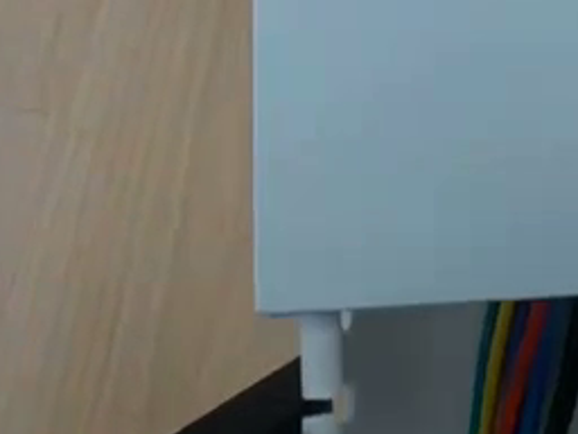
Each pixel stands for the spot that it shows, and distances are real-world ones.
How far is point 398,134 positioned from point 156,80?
8.8 cm

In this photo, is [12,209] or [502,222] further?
[12,209]

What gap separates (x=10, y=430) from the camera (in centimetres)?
15.1

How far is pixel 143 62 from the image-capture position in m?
0.159

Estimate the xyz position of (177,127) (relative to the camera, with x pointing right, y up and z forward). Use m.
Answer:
(-0.021, 0.017, 0.153)

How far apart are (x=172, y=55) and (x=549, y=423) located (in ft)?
0.342

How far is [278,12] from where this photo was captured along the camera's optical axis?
0.285 ft

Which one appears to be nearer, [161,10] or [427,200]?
[427,200]

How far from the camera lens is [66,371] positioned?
0.149 meters

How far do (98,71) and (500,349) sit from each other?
10.4 cm

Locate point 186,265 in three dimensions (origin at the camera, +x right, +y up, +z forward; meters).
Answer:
(-0.019, -0.009, 0.146)

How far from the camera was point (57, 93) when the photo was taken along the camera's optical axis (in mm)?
164

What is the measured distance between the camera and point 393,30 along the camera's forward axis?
8.2 centimetres

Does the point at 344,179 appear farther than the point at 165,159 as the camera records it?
No

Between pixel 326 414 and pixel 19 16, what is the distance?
0.126 meters

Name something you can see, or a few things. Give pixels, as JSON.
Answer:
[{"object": "cables", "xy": [513, 417]}]

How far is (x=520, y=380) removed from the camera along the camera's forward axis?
97mm

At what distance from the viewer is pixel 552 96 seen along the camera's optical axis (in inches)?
2.99
